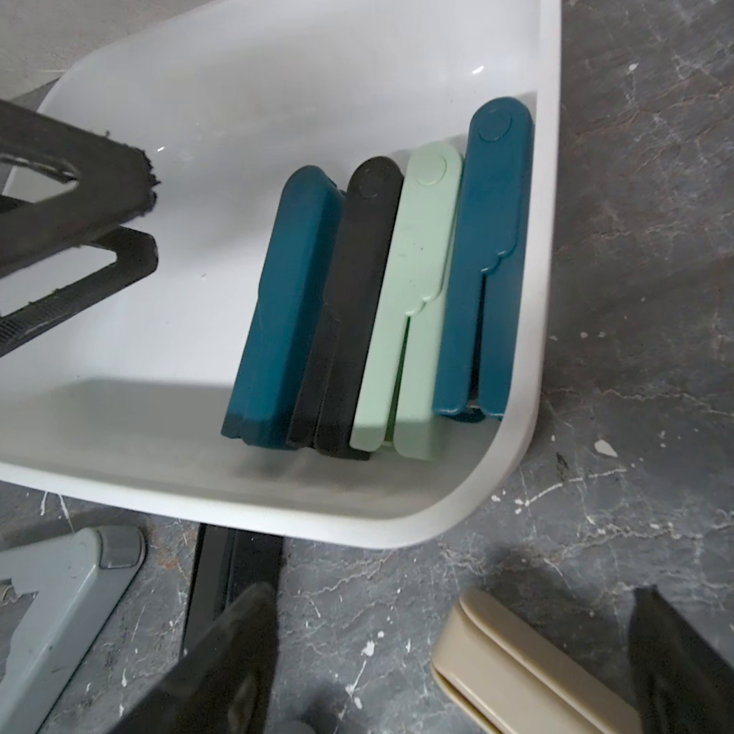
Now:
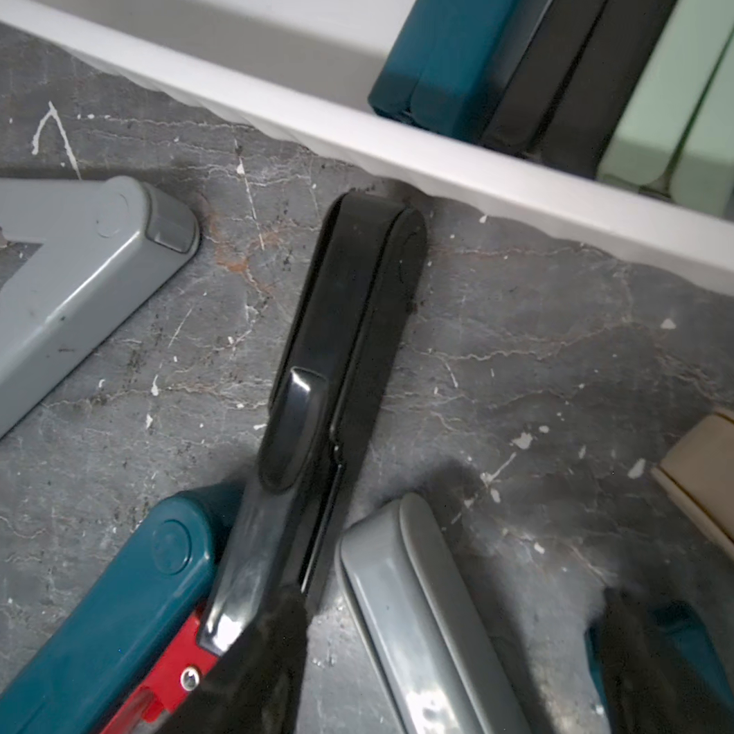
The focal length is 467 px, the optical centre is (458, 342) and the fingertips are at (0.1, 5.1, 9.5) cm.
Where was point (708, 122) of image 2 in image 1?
[404, 398]
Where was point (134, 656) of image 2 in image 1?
out of view
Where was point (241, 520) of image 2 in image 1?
out of view
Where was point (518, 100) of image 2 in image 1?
[301, 413]
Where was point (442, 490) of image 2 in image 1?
[321, 710]
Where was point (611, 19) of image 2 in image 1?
[342, 350]
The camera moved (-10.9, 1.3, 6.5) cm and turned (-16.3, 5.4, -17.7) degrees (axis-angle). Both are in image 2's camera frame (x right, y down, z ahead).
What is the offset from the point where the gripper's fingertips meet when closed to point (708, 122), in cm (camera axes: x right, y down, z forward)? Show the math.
Same point in image 1: (404, 398)
Lens distortion: small
Without the rotation = (404, 398) rotated by (16.3, -5.4, 17.7) degrees = (364, 239)
Shift in x = 364 - 708 = -344 px
Pixels from centre = 364 - 458 = -94 px
Depth = (focal length · move right - pixels from centre · move ahead) / shift = (467 · (-10.9) - (-94) · 6.5) / (-344) = (-5090.3 - (-611)) / (-344) = -4479.3 / (-344) = 13.0 cm
Right of the camera ≈ 7.0 cm
Down from the camera ≈ -5.7 cm
From the fingertips = (right, down, depth) - fingertips = (7.0, -5.7, 13.0) - (0.1, 5.1, 9.5) = (6.9, -10.8, 3.5) cm
Between the fingers? no
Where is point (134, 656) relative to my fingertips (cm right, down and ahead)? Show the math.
Same point in image 1: out of view, so can't triangulate
Estimated depth ≈ 15.2 cm
Right of the camera ≈ -10.5 cm
Down from the camera ≈ 9.6 cm
From the fingertips = (right, down, depth) - fingertips = (-10.5, 9.6, 15.2) - (0.1, 5.1, 9.5) = (-10.6, 4.5, 5.7) cm
Between the fingers? no
